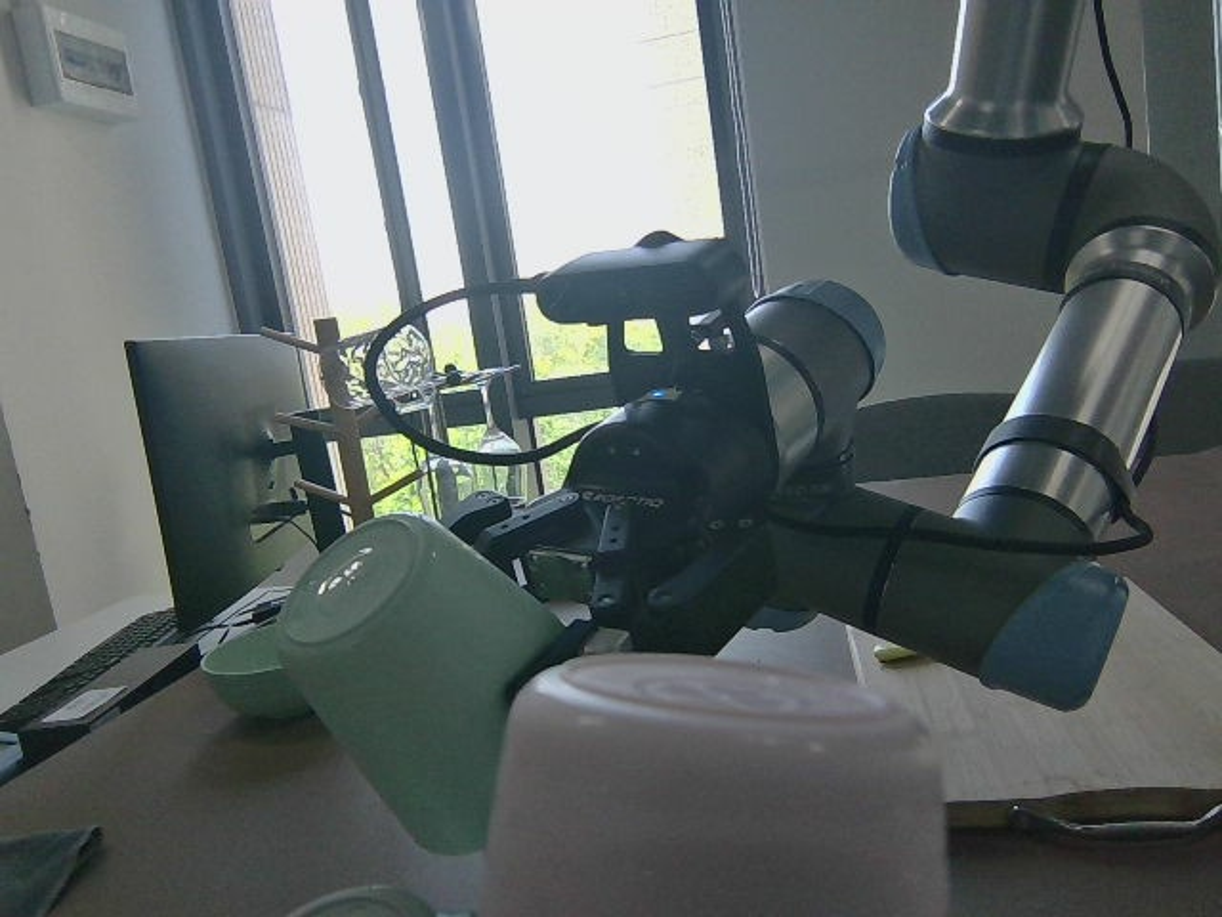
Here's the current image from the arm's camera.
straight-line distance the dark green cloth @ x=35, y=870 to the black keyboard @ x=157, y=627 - 88 cm
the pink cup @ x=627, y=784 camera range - 11 cm
